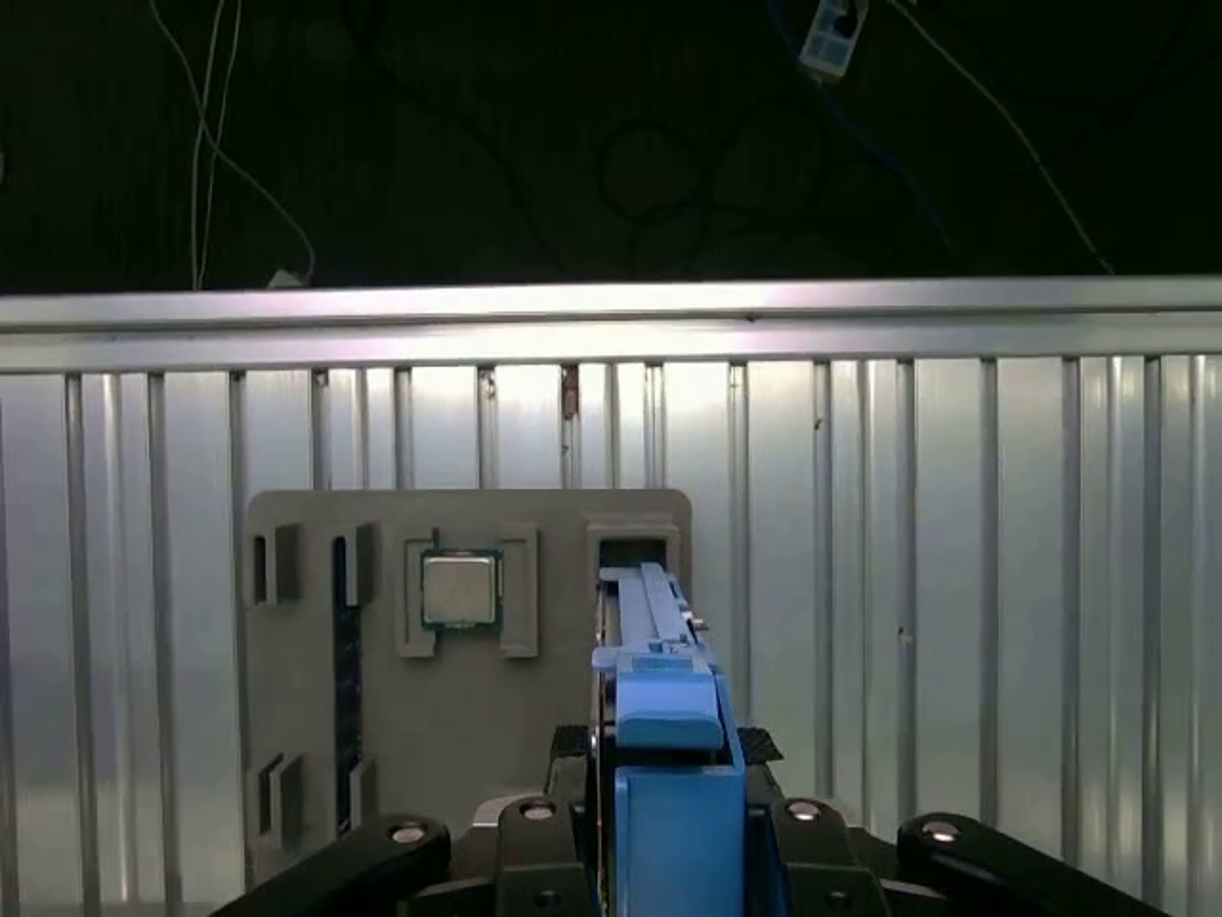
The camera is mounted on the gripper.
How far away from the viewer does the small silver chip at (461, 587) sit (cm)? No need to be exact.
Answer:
It's about 34 centimeters away.
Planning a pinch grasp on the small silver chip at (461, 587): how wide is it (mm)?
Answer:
34 millimeters wide.
